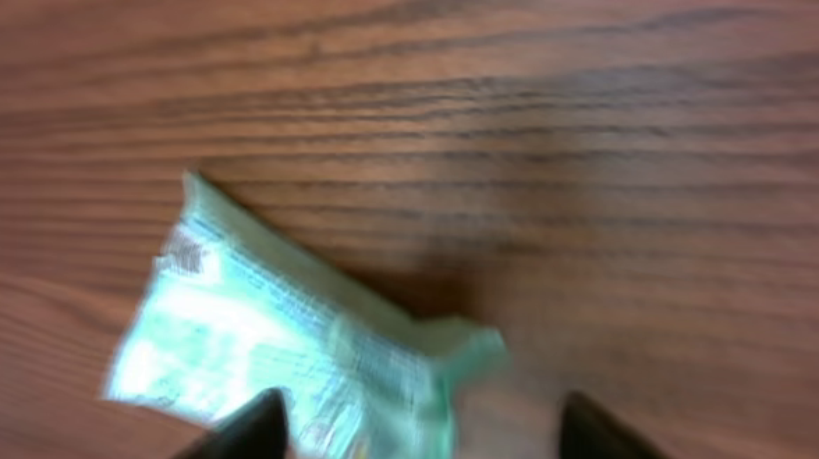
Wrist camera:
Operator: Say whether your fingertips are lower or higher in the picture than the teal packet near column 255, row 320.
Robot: Lower.
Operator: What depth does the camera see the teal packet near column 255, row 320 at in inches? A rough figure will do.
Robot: 6 in.
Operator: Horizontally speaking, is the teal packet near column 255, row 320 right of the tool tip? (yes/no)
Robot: No.
